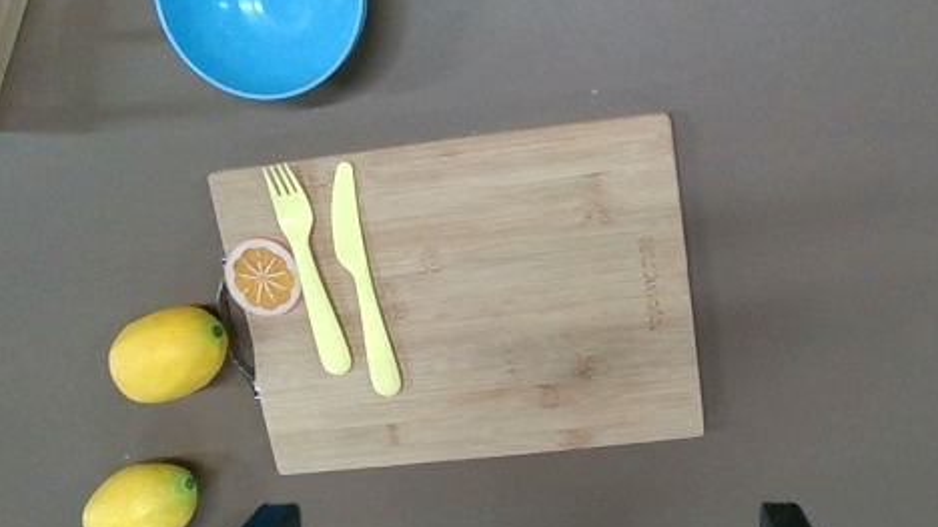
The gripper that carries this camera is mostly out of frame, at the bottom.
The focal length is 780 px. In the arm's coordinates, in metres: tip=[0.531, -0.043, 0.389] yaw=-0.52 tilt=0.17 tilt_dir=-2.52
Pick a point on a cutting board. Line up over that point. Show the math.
Cutting board: at (528, 249)
Spot straight below the gripper: (606, 181)
Gap right in the image ≈ -0.056 m
Gap up in the image ≈ -0.048 m
Image right, in the arm's axes = (cos(yaw), sin(yaw)) = (cos(-0.52), sin(-0.52)) = (0.868, -0.497)
Image up, in the arm's axes = (-sin(yaw), cos(yaw)) = (0.497, 0.868)
Move = gap right * image right + gap up * image up = -0.056 * (0.868, -0.497) + (-0.048) * (0.497, 0.868) = (-0.072, -0.014) m
New position = tip + move = (0.531, -0.043) + (-0.072, -0.014) = (0.459, -0.057) m
Length of the move = sqrt((-0.072)^2 + (-0.014)^2) = 0.073 m
Lined up before the move (within 0.02 m)? 0.073 >= 0.02, so no
